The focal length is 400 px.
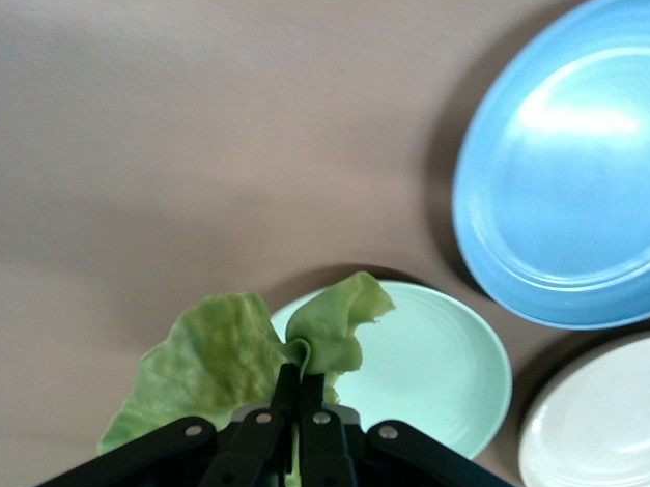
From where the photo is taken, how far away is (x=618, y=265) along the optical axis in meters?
0.26

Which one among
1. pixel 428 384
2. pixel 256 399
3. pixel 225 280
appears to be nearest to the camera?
pixel 256 399

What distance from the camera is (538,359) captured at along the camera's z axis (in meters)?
0.30

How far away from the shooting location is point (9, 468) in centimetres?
33.3

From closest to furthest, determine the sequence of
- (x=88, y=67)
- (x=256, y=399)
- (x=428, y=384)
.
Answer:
(x=256, y=399) → (x=88, y=67) → (x=428, y=384)

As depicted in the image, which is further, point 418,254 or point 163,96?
point 418,254

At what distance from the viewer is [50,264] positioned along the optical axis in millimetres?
262

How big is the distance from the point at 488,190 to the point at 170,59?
0.19 m

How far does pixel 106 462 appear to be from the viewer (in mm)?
100

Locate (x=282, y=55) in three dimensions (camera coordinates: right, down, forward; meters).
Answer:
(-0.023, -0.101, 0.217)

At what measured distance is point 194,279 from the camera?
0.879ft

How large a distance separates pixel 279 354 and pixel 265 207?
12.3 cm

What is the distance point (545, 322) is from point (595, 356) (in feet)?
0.22

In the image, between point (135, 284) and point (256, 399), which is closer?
point (256, 399)

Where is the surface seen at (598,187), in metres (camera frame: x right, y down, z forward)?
(0.166, -0.034, 0.241)

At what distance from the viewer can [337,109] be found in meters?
0.23

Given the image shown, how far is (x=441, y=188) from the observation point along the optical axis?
0.25 m

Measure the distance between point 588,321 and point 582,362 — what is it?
0.151 ft

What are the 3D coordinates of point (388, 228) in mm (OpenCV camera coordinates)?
(40, -9, 255)

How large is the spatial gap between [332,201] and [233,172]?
62 mm

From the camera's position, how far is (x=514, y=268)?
9.88 inches

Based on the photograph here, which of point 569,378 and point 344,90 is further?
point 569,378

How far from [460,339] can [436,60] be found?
17.4cm
